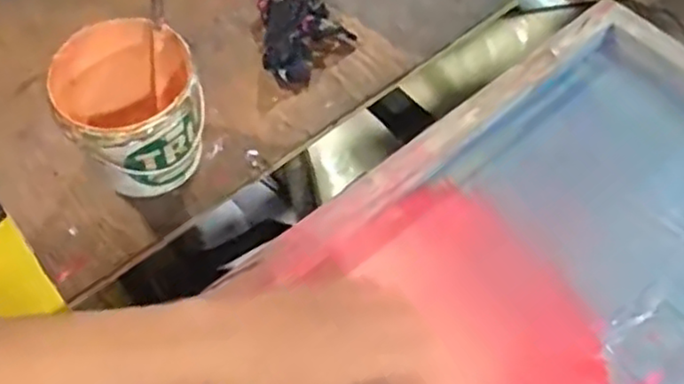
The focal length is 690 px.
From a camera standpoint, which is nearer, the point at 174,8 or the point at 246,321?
the point at 246,321

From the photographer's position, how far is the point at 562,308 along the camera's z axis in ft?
2.056

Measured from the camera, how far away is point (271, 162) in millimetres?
696

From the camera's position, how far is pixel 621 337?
24.07 inches

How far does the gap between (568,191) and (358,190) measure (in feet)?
0.693

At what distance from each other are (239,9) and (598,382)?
0.533 metres

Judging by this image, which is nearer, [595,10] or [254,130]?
[254,130]

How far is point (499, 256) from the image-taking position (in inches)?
25.65

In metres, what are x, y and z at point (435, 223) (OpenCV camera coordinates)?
(0.087, 0.030, 0.663)

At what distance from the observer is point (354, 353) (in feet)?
1.397

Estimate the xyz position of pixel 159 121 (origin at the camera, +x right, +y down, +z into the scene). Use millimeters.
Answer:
(-153, -59, 569)

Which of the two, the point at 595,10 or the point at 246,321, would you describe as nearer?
the point at 246,321

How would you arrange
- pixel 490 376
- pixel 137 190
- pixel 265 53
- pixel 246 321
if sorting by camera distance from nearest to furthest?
pixel 246 321 → pixel 490 376 → pixel 137 190 → pixel 265 53

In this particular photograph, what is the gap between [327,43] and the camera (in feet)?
2.488

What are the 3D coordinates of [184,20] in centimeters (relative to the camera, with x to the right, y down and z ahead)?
(-18.2, -19.9, 78.8)

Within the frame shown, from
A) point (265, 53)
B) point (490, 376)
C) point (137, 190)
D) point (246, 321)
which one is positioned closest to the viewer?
point (246, 321)

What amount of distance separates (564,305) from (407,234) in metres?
0.149

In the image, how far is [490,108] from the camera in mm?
694

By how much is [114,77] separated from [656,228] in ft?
1.747

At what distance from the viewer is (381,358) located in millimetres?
431

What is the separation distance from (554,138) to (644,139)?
0.276ft

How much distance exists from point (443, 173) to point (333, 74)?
17.1 cm

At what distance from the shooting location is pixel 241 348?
1.340 feet
